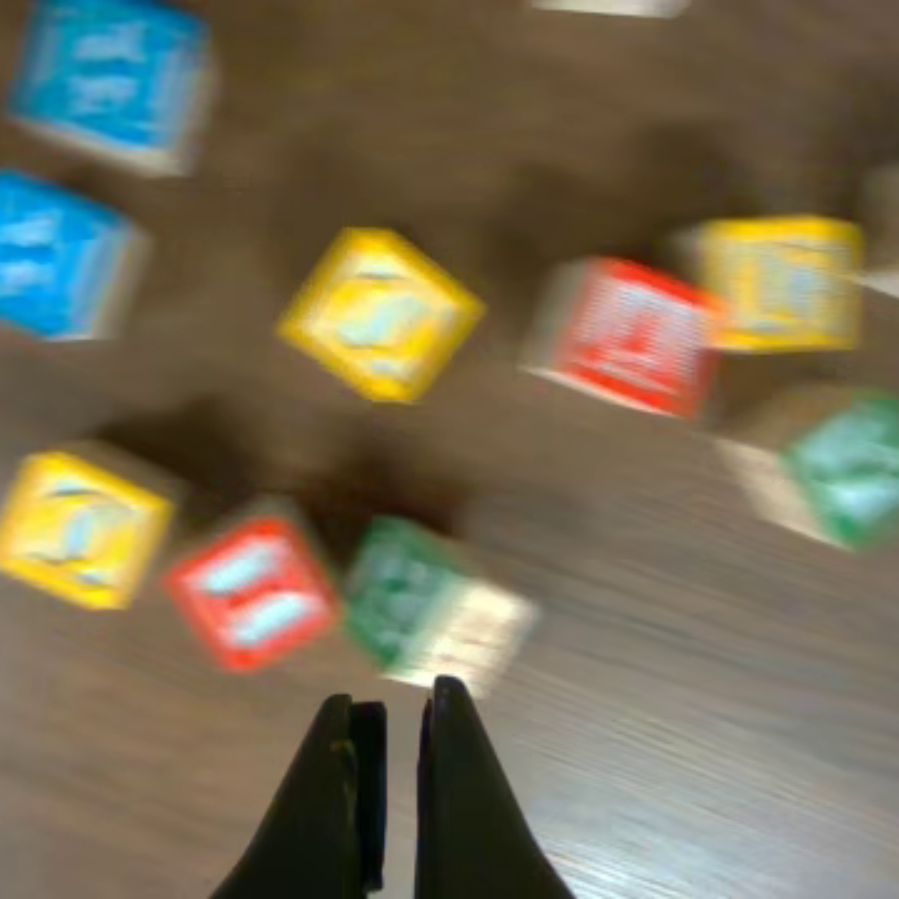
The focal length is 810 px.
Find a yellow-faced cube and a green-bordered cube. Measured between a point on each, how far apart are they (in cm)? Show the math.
Yellow-faced cube: at (380, 320), depth ≈ 18.8 cm
Green-bordered cube: at (830, 453), depth ≈ 19.8 cm
Offset in the image plane ≈ 11.5 cm
Depth offset = 19.8 - 18.8 = 1.0 cm
Distance = sqrt(offset in the image plane^2 + depth offset^2) = sqrt(11.5^2 + 1.0^2) = 11.5 cm
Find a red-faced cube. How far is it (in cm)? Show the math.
Pixel: (253, 588)
Opposite edges: (221, 531), (291, 649)
Size in pixels = sqrt((291 - 221)^2 + (649 - 531)^2) = 137 px
True size ≈ 3.3 cm
Distance = focal length * true size / size in pixels = 810 * 3.3 / 137 = 19.5 cm
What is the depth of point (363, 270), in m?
0.186
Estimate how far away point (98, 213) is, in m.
0.182
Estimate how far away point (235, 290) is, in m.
0.214
